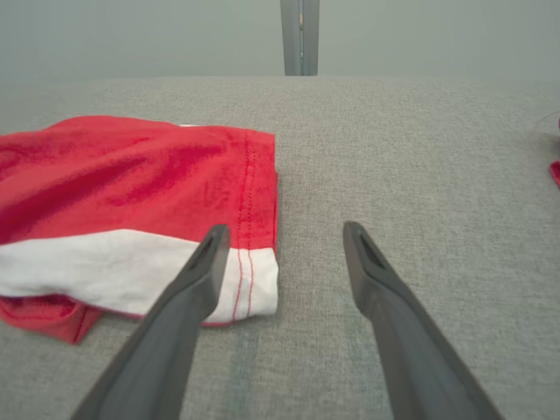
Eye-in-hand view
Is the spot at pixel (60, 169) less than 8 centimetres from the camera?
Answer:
no
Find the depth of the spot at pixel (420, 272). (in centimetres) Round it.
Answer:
around 15 centimetres
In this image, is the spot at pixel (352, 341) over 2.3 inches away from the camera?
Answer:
yes
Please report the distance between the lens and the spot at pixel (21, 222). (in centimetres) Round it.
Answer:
around 14 centimetres
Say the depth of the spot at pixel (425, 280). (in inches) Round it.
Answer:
around 6 inches
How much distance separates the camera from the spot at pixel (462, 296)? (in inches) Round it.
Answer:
around 5 inches
